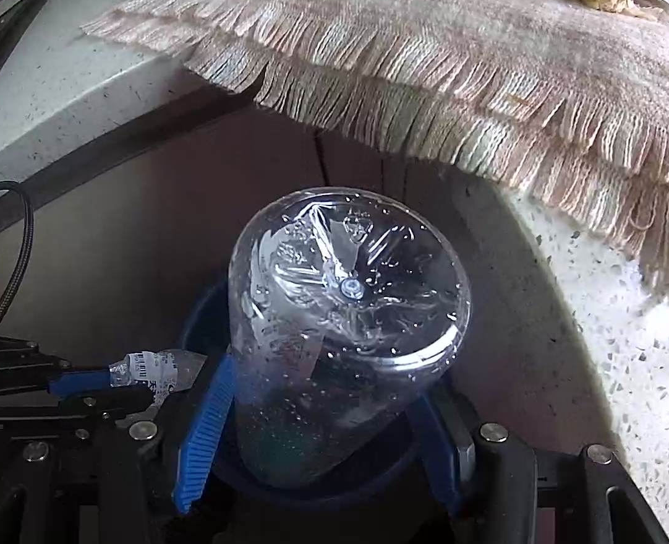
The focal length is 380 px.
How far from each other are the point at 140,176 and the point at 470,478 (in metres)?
0.265

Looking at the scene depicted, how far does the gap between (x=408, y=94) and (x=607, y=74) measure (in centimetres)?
7.7

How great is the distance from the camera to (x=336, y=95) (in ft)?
0.455

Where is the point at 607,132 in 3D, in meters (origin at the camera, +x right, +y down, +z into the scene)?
(0.087, -0.043, 0.092)

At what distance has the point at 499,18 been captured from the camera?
119 mm

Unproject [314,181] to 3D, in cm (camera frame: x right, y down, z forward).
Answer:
(-1.7, -7.7, 31.8)

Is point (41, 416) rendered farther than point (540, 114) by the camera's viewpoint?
Yes

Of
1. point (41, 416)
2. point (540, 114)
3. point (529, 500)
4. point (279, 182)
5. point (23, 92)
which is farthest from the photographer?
point (279, 182)

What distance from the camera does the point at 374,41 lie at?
0.426ft

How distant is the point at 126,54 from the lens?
6.26 inches

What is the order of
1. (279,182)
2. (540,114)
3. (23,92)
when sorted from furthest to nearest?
(279,182)
(23,92)
(540,114)

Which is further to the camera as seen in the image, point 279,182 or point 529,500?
point 279,182

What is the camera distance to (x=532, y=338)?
0.106 m

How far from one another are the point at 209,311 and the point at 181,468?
0.321 meters

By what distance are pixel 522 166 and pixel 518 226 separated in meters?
0.019

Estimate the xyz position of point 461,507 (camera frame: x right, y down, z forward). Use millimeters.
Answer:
(27, 49, 65)

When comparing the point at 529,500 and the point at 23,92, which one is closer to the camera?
the point at 529,500

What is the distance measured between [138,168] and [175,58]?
0.339 ft

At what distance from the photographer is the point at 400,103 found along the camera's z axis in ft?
0.407

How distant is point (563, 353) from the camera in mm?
88

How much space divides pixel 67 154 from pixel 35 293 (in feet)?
0.625

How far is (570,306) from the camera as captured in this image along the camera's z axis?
85 millimetres

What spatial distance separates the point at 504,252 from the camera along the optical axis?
10.8 cm
